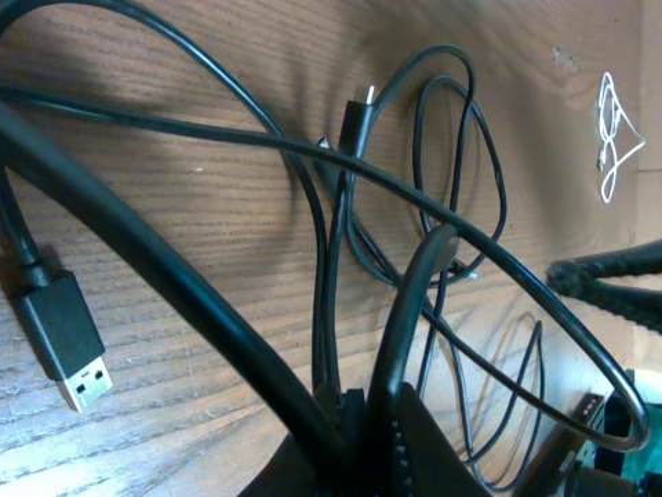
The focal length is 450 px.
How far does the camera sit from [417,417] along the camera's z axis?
0.074 metres

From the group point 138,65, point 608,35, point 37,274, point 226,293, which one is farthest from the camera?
point 608,35

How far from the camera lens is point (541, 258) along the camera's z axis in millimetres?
442

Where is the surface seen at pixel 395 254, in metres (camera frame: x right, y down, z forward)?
(0.037, 0.004, 0.254)

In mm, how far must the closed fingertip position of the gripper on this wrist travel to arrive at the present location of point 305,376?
116

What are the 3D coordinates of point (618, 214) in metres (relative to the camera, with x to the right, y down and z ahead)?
(0.483, -0.057, 0.714)

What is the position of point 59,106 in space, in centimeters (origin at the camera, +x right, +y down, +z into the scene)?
(-7.6, -4.0, 13.1)

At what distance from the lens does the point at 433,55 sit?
0.903ft

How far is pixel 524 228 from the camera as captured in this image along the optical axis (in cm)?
40.2

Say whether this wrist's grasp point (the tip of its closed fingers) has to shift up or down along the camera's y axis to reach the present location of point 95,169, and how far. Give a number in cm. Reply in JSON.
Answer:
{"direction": "up", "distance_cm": 5.8}

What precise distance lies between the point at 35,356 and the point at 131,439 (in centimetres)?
4.2

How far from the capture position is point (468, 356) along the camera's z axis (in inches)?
11.96

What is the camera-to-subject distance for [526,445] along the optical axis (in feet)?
1.402

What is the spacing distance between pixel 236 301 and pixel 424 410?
0.376ft

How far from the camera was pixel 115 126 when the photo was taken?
0.144 metres

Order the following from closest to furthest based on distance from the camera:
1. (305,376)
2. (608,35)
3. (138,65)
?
(138,65) → (305,376) → (608,35)

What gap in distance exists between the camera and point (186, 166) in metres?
0.162

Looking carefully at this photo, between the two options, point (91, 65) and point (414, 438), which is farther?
point (91, 65)

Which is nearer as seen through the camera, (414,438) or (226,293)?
(414,438)

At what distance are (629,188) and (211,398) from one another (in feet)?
2.807

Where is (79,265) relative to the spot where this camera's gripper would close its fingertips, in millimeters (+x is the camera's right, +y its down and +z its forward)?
(-81, -29, 43)

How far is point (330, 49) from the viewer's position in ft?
0.689

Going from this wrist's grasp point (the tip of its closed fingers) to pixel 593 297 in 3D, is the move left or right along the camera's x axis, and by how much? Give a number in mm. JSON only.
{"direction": "right", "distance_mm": 112}

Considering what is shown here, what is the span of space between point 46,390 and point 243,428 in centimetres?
7.5

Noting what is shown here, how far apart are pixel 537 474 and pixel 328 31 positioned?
0.460m

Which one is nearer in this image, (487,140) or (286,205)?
(286,205)

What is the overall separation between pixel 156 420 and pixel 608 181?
71.1 cm
